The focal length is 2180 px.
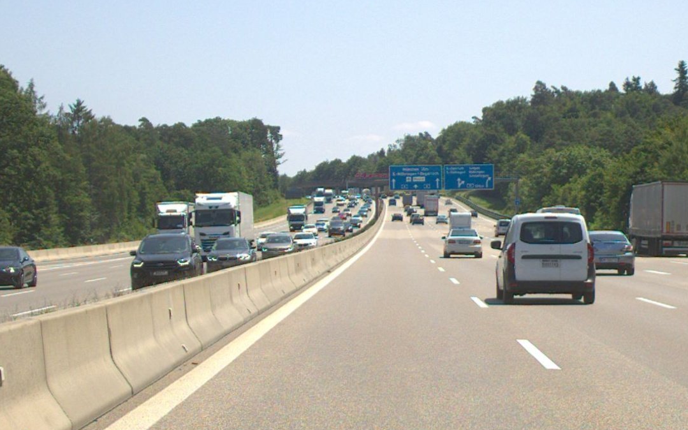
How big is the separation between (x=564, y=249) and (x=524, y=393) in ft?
72.8

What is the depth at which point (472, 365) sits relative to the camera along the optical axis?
916 inches

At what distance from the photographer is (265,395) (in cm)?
1888

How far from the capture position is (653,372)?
878 inches

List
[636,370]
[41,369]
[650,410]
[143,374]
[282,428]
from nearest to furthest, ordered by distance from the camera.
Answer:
[41,369] < [282,428] < [650,410] < [143,374] < [636,370]

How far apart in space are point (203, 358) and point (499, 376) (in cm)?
369

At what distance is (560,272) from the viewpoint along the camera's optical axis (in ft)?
136

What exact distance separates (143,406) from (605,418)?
375 centimetres

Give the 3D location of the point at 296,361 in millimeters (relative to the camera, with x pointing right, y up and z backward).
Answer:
(-516, -1596, -24009)

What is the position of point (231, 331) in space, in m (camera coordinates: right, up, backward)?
(-1.43, -1.48, -27.96)

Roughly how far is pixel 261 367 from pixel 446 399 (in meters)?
4.26

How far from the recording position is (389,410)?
17.6 metres

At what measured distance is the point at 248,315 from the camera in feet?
101

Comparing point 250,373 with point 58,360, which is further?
point 250,373

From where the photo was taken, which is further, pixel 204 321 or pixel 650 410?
pixel 204 321

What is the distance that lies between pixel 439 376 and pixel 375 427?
17.2ft

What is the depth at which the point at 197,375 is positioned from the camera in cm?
2134

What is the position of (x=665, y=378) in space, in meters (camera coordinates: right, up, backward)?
(3.20, -1.62, -21.62)

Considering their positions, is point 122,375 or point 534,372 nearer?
point 122,375

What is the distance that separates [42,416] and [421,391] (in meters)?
6.04

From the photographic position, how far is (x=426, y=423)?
16.6 m

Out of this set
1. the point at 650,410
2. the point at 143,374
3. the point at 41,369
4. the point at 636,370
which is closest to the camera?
the point at 41,369

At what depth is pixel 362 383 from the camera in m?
20.6
